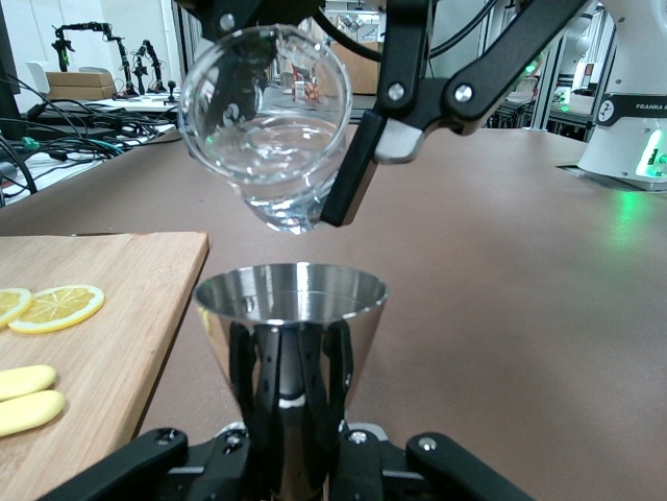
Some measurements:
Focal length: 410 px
farther-by pixel 586,196 vs pixel 272,215 = 47.0 centimetres
farther-by pixel 103,326 vs pixel 214,128 = 10.5 centimetres
camera depth of pixel 420,374 = 26.1 centimetres
depth to pixel 414,73 = 16.1 centimetres
pixel 517,350 range from camera = 28.7 centimetres
3D dist pixel 214,128 to pixel 103,326 = 17.8 centimetres
